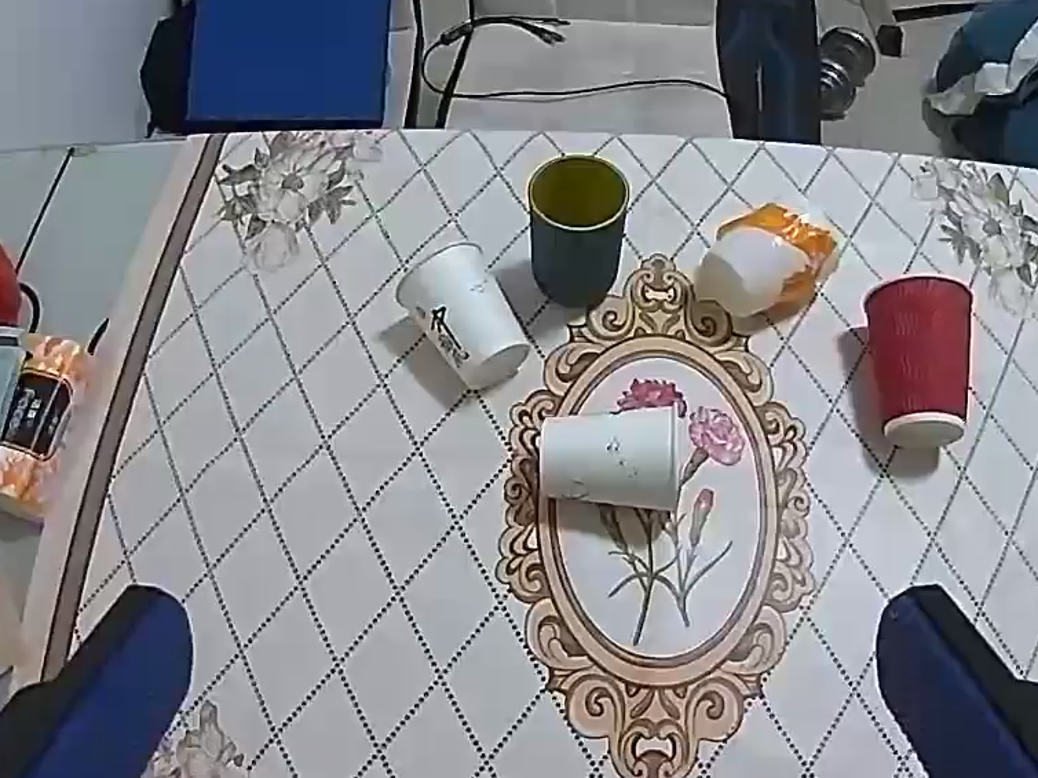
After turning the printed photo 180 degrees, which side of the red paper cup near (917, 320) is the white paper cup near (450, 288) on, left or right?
right
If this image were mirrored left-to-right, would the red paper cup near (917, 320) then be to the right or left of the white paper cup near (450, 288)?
left
